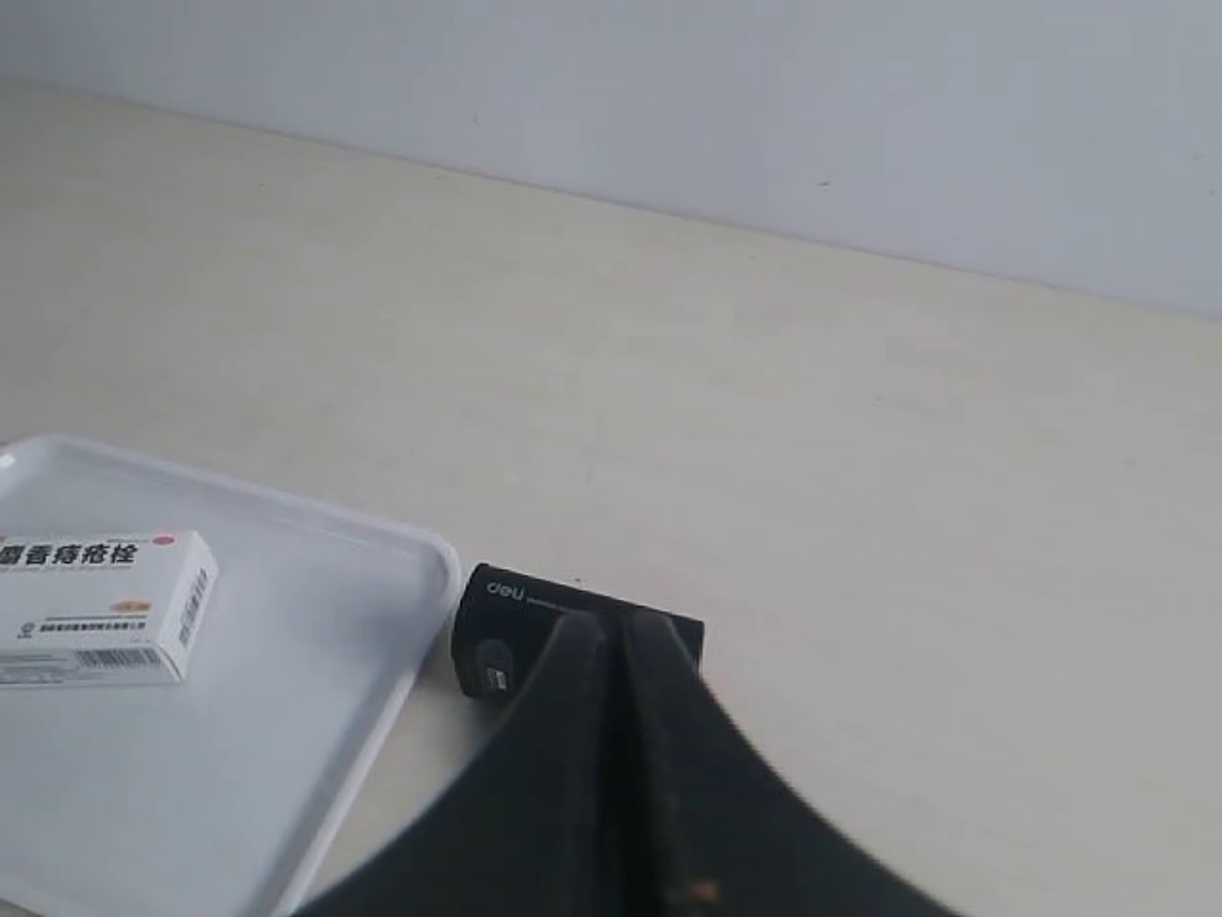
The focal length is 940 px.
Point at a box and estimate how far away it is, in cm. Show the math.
Location: (100, 606)
Edges: (108, 535), (110, 684)
Span in pixels = √((110 − 108)² + (684 − 535)²) = 149 px
Physical span ≈ 6.4 cm
Depth = focal length × physical span / span in pixels = 940 × 6.4 / 149 = 40.4 cm
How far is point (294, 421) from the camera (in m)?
0.517
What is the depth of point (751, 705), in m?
0.396
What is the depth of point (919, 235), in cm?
60.5
